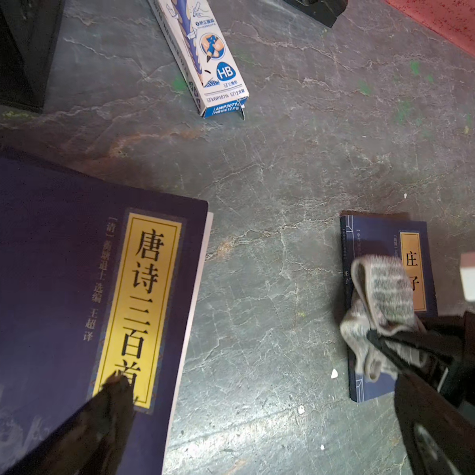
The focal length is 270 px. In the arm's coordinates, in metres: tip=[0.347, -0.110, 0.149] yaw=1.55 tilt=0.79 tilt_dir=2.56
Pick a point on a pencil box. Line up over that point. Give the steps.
Pencil box: pixel (211, 62)
Going straight down, the gripper lands at: (184, 331)
Offset right in the picture: about 0.009 m
Offset up in the picture: about 0.219 m
Picture right, in the arm's axes = (cos(yaw), sin(yaw)) = (cos(1.55), sin(1.55)) = (0.021, 1.000)
Picture up, in the arm's axes = (-sin(yaw), cos(yaw)) = (-1.000, 0.021)
Move = offset right * picture right + offset up * picture up = 0.009 * (0.021, 1.000) + 0.219 * (-1.000, 0.021) = (-0.219, 0.014) m
Target = tip + move = (0.347, -0.110) + (-0.219, 0.014) = (0.128, -0.096) m
Distance to move = sqrt((-0.219)^2 + 0.014^2) = 0.219 m
Already lined up (within 0.02 m)? 0.219 >= 0.02, so no
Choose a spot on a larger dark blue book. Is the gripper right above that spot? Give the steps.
Larger dark blue book: pixel (11, 287)
Going straight down, the gripper lands at: (184, 331)
Offset right in the picture: about -0.096 m
Offset up in the picture: about 0.033 m
Picture right, in the arm's axes = (cos(yaw), sin(yaw)) = (cos(1.55), sin(1.55)) = (0.021, 1.000)
Picture up, in the arm's axes = (-sin(yaw), cos(yaw)) = (-1.000, 0.021)
Move = offset right * picture right + offset up * picture up = -0.096 * (0.021, 1.000) + 0.033 * (-1.000, 0.021) = (-0.035, -0.095) m
Target = tip + move = (0.347, -0.110) + (-0.035, -0.095) = (0.312, -0.205) m
Distance to move = sqrt((-0.035)^2 + (-0.095)^2) = 0.101 m
Lined up (within 0.02 m)? 0.101 >= 0.02, so no
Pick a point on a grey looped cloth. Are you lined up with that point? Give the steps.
Grey looped cloth: pixel (387, 295)
Going straight down, the gripper lands at: (184, 331)
Offset right in the picture: about 0.189 m
Offset up in the picture: about 0.023 m
Picture right, in the arm's axes = (cos(yaw), sin(yaw)) = (cos(1.55), sin(1.55)) = (0.021, 1.000)
Picture up, in the arm's axes = (-sin(yaw), cos(yaw)) = (-1.000, 0.021)
Move = offset right * picture right + offset up * picture up = 0.189 * (0.021, 1.000) + 0.023 * (-1.000, 0.021) = (-0.019, 0.189) m
Target = tip + move = (0.347, -0.110) + (-0.019, 0.189) = (0.328, 0.079) m
Distance to move = sqrt((-0.019)^2 + 0.189^2) = 0.190 m
Lined up (within 0.02 m)? 0.190 >= 0.02, so no
